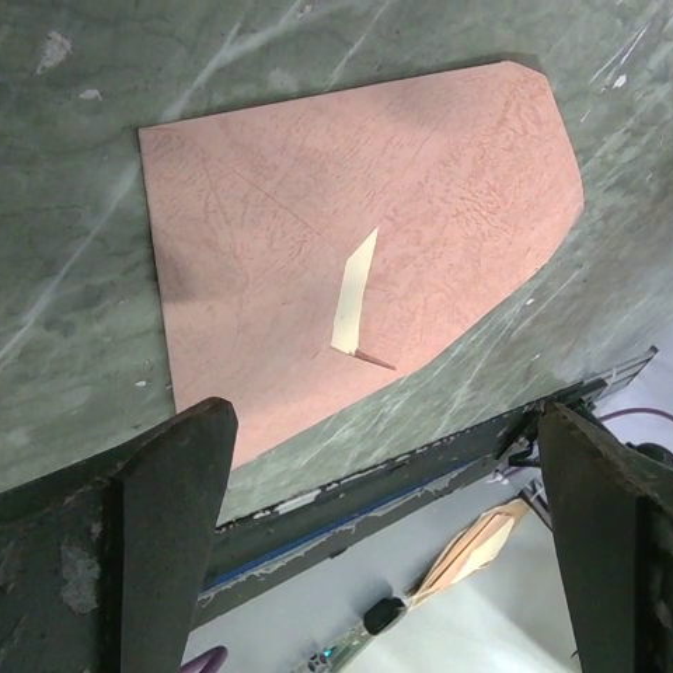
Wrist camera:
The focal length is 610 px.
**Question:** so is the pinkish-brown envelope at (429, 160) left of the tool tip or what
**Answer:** nope

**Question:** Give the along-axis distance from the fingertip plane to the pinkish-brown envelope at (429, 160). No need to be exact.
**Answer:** ~0.09 m

